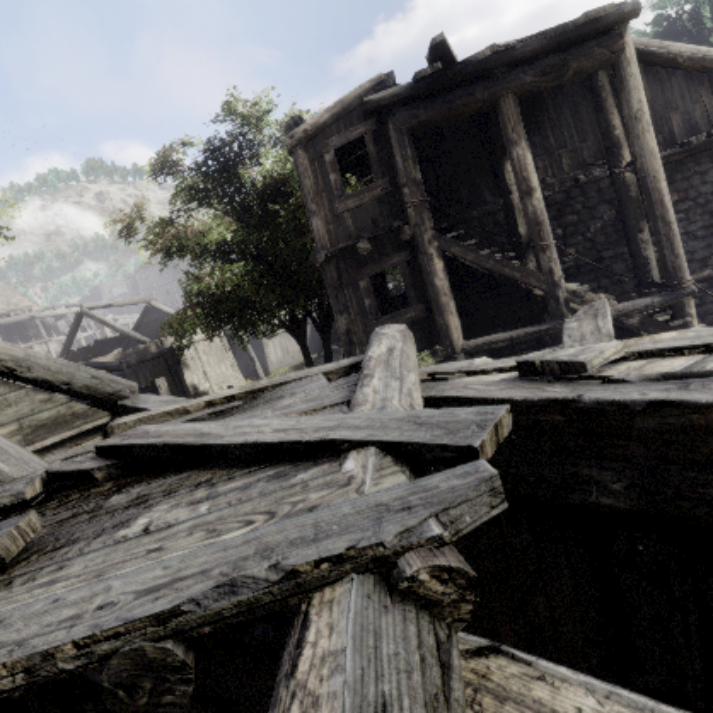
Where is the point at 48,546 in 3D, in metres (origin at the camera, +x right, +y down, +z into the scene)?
(-1.34, 0.83, 2.22)

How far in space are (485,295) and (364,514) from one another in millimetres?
13264

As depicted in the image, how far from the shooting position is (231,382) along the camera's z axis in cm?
3175

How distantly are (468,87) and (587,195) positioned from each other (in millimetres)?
4207

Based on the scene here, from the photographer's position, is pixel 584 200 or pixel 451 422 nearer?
pixel 451 422

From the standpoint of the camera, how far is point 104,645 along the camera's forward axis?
51.2 inches

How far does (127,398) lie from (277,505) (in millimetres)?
6304

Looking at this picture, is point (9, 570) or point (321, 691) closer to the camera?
point (321, 691)

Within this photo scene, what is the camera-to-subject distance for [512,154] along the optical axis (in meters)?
11.8

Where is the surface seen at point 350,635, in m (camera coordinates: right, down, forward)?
(-0.01, 0.62, 1.17)

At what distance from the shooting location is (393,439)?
218 centimetres

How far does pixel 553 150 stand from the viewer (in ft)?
45.2

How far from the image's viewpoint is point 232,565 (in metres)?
1.49

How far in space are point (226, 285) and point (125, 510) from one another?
1581cm

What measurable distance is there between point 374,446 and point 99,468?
191 centimetres

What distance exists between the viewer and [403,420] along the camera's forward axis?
2.40 m

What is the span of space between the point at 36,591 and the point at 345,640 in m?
1.27

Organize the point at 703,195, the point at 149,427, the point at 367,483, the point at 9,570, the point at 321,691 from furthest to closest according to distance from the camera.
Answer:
the point at 703,195 > the point at 149,427 > the point at 9,570 > the point at 367,483 > the point at 321,691

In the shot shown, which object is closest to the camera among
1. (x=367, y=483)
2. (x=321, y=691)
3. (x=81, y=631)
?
(x=321, y=691)

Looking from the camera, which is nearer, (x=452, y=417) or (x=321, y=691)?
(x=321, y=691)

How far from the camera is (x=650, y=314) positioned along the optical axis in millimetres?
11993

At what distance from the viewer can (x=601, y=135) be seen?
13.6 m

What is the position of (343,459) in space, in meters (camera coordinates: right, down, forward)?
(-0.06, 0.43, 2.23)
